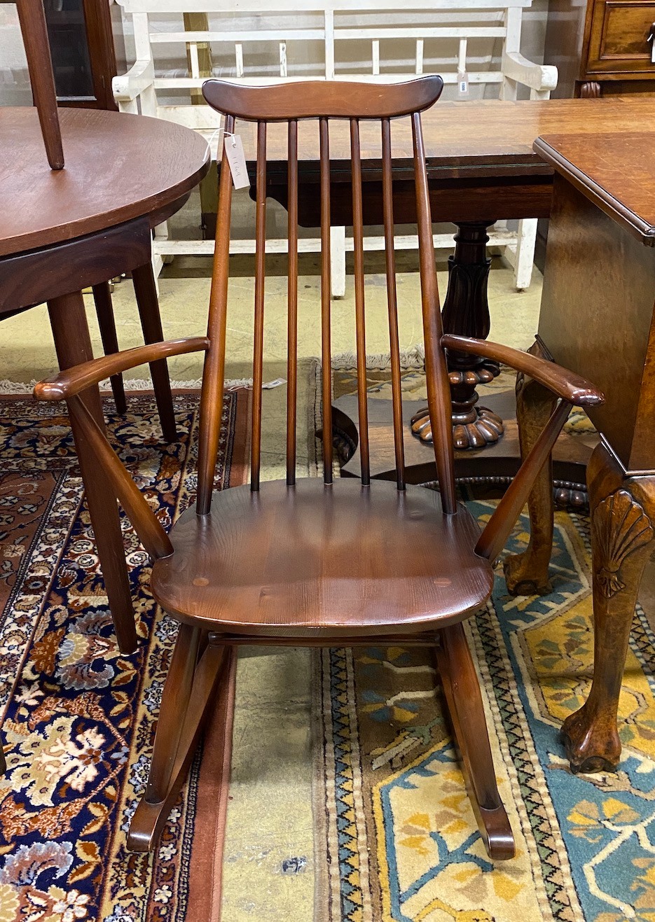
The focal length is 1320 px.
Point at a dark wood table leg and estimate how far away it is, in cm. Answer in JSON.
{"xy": [92, 474], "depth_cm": 223.3}
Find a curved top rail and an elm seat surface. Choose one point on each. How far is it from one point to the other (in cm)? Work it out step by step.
Curved top rail: pixel (322, 99), depth ≈ 210.4 cm
Elm seat surface: pixel (323, 561), depth ≈ 198.7 cm
Offset across the image ≈ 73.0 cm
Depth offset = 210.4 - 198.7 = 11.7 cm
Distance = √(offset across the image² + depth offset²) = √(73.0² + 11.7²) = 73.9 cm
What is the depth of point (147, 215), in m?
2.123
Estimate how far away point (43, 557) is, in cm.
272.2
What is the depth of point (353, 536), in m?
2.052
